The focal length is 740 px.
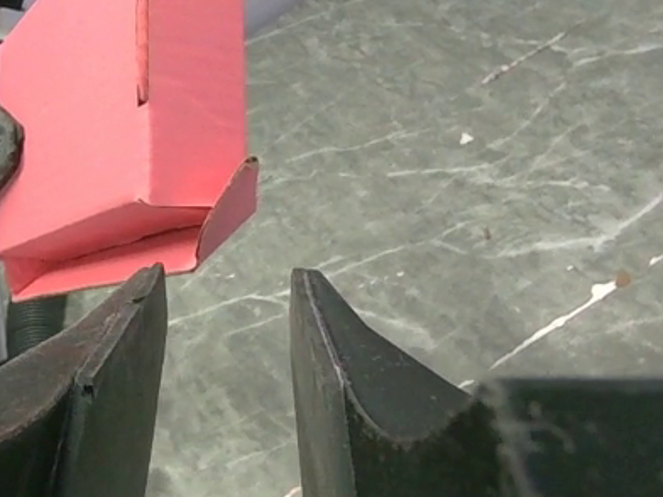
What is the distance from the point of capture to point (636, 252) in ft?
1.621

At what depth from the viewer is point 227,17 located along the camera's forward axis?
0.548ft

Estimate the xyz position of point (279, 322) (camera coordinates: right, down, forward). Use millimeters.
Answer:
(-40, 55, 559)

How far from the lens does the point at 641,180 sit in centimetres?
52.6

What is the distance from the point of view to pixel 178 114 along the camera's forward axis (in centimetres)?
15.8

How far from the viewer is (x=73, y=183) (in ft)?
0.610

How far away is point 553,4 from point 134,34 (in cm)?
59.1

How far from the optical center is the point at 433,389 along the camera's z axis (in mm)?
86

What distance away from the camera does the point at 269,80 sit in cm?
75.5

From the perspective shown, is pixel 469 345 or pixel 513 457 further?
pixel 469 345

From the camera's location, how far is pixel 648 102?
1.853ft

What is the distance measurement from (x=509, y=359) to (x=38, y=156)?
34.6cm

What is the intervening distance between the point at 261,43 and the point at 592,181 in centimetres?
41.5

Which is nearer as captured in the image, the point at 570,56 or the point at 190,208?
the point at 190,208

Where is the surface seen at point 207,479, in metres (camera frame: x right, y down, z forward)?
(-0.085, 0.154, 0.499)

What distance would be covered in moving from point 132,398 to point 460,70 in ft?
1.968

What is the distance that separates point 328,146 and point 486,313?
0.758 feet

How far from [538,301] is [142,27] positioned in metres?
0.391

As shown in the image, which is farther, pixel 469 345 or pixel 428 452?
pixel 469 345

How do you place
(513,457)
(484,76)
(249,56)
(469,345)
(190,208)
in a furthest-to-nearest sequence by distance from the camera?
1. (249,56)
2. (484,76)
3. (469,345)
4. (190,208)
5. (513,457)

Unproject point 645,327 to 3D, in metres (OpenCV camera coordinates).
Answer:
(0.185, 0.046, 0.463)

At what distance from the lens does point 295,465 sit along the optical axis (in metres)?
0.486

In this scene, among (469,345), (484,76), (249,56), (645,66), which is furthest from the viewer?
(249,56)
